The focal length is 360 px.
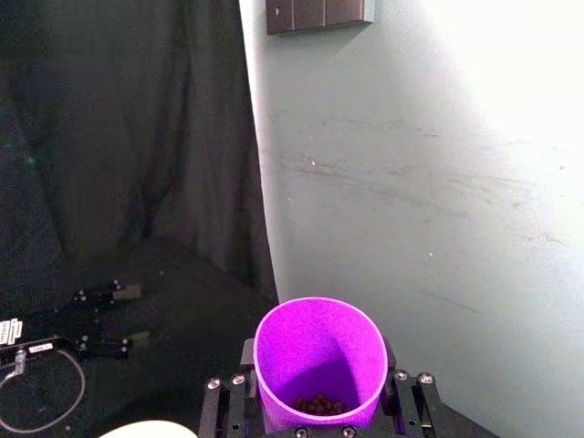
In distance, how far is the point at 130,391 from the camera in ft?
1.554

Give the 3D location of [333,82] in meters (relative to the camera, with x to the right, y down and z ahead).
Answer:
(0.091, -0.296, 0.772)

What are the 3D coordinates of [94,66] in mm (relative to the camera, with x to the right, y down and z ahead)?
(-406, -317, 733)

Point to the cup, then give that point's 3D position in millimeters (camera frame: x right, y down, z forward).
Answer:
(319,359), at (13, 64, 164)

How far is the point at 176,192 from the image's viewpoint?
93.2 cm

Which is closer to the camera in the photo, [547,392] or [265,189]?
[547,392]

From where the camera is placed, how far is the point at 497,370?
0.690 m

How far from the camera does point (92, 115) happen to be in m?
0.756

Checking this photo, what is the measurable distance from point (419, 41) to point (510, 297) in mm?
481

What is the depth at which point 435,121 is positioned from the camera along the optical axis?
64.0 cm

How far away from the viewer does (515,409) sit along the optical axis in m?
0.688

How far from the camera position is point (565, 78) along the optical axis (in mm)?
498

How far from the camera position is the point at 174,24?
80.1 cm

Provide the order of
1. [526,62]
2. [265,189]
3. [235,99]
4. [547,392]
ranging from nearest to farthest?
[526,62]
[547,392]
[235,99]
[265,189]

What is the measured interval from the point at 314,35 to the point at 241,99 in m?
0.227

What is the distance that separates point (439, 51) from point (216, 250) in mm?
720

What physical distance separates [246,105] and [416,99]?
1.332ft

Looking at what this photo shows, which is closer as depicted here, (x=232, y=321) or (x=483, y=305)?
(x=232, y=321)
